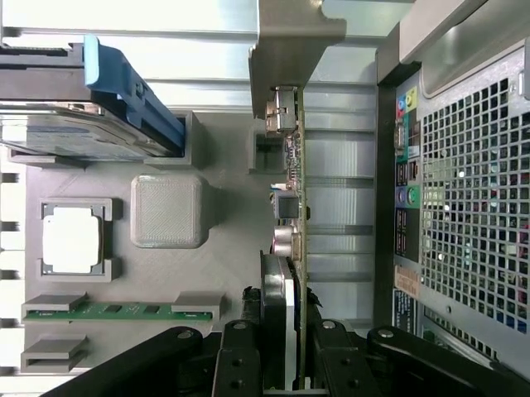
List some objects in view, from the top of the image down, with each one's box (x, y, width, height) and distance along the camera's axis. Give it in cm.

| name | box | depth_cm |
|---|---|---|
| hard drive | [0, 36, 186, 125] | 11.3 |
| green RAM stick | [24, 302, 188, 19] | 24.4 |

